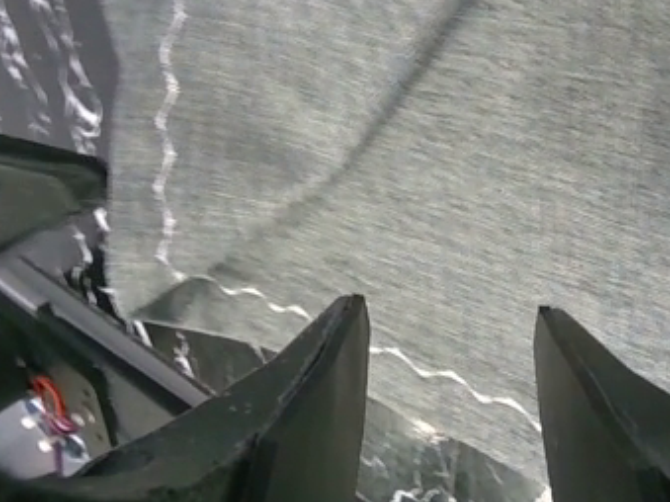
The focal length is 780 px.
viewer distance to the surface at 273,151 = 0.249 metres
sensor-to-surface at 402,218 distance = 0.237 metres
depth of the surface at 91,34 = 0.320 metres
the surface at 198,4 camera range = 0.251 metres
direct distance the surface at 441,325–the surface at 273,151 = 0.076 metres
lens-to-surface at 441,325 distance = 0.244 metres
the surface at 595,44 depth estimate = 0.165 metres
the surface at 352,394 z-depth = 0.134 metres
